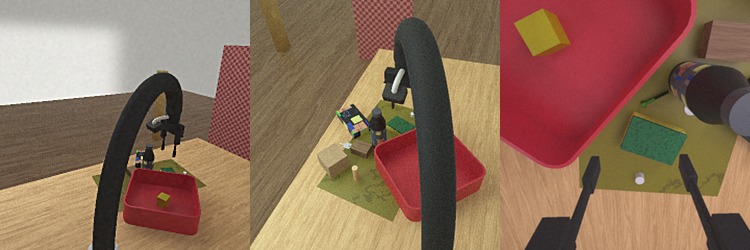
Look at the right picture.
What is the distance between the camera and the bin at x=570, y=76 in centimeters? 26.0 cm
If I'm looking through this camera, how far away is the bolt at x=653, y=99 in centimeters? 26.1 cm
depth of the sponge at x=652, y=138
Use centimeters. 26.6 cm
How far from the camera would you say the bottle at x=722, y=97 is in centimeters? 12.5 cm
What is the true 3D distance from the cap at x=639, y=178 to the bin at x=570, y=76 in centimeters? 19.3 cm
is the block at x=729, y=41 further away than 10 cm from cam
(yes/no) Yes
